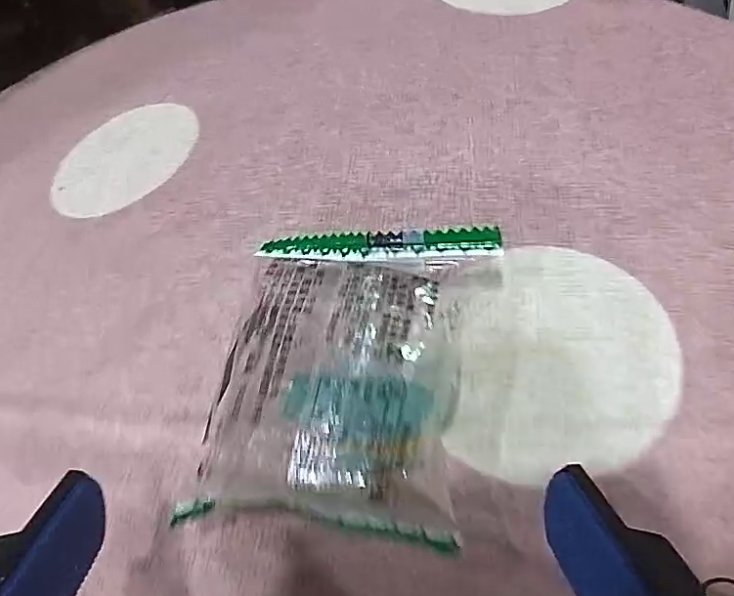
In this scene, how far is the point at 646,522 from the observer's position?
0.117 meters

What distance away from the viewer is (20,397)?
17.2cm

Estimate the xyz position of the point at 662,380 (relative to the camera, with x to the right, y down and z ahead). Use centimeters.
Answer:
(7.4, 2.0, 13.6)

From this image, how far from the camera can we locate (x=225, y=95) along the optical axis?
24.4cm

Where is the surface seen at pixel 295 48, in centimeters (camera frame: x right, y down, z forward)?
(-3.1, -11.4, 25.5)

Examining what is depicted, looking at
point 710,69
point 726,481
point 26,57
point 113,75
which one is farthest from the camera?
point 26,57

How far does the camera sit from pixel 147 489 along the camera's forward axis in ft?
0.476

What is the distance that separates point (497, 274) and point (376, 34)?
143mm

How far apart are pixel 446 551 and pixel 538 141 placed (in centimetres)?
13.4

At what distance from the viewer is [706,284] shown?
14.8 cm

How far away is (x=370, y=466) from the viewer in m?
0.114

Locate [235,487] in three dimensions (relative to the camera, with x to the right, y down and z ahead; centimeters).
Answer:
(-2.8, 4.1, 12.4)

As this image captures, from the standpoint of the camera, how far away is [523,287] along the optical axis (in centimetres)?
15.9

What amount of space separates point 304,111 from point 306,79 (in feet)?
0.077

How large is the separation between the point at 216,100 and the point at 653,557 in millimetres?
233

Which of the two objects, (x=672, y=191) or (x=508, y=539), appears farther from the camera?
(x=672, y=191)

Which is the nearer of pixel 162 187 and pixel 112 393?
pixel 112 393

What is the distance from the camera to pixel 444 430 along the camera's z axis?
14.1 centimetres

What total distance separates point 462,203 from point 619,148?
0.059 metres

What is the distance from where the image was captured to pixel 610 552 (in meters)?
0.085

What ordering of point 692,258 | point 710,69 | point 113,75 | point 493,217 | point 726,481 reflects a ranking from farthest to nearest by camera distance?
1. point 113,75
2. point 710,69
3. point 493,217
4. point 692,258
5. point 726,481

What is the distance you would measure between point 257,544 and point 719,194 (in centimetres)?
16.8
